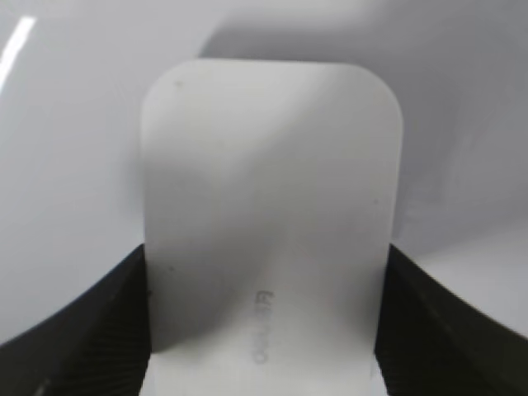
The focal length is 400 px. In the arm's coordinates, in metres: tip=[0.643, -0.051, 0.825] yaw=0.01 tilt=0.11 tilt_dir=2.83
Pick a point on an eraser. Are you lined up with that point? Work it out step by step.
Eraser: pixel (269, 206)
Going straight down, the gripper lands at: (262, 268)
Offset right in the image ≈ 0.003 m
Offset up in the image ≈ 0.027 m
Image right, in the arm's axes = (cos(yaw), sin(yaw)) = (cos(0.01), sin(0.01)) = (1.000, 0.010)
Image up, in the arm's axes = (-sin(yaw), cos(yaw)) = (-0.010, 1.000)
Move = offset right · image right + offset up · image up = 0.003 · (1.000, 0.010) + 0.027 · (-0.010, 1.000) = (0.003, 0.027) m
Goal = tip + move = (0.643, -0.051) + (0.003, 0.027) = (0.646, -0.024) m
Length of the move = √(0.003² + 0.027²) = 0.027 m
Lined up (within 0.02 m)? 0.027 ≥ 0.02, so no
